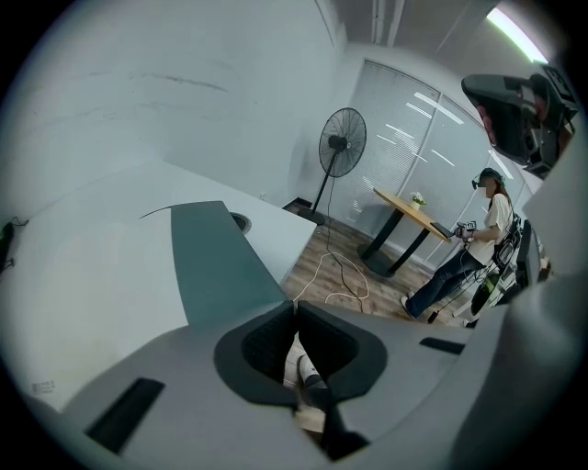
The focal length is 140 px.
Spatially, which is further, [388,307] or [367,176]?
[367,176]

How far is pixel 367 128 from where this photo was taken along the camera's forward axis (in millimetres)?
1416

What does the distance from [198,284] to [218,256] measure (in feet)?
0.103

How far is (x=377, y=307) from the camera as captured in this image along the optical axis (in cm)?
113.4

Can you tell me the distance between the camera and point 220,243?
0.437 ft

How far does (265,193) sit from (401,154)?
181.8 centimetres

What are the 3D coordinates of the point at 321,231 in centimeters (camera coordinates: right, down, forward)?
(34.4, -4.3, 180.1)

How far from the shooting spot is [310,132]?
1441 mm

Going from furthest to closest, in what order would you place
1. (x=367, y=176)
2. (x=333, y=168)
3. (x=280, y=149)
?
(x=367, y=176) > (x=333, y=168) > (x=280, y=149)

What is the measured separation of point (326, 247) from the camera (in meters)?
1.588

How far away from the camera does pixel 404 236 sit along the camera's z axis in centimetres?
188.9

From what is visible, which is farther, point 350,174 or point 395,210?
point 350,174

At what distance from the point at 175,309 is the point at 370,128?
7.298 feet

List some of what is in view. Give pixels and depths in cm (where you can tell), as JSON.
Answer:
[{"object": "standing fan", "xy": [342, 147], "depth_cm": 136.7}, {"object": "cover", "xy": [220, 261], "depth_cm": 12.1}, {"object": "wooden table", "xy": [413, 208]}]

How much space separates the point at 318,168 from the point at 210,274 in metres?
2.050

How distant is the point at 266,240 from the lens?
0.625 feet

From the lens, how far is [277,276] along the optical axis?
14.7cm

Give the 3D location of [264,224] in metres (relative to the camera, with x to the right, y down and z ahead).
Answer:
(-0.049, -0.017, 0.218)
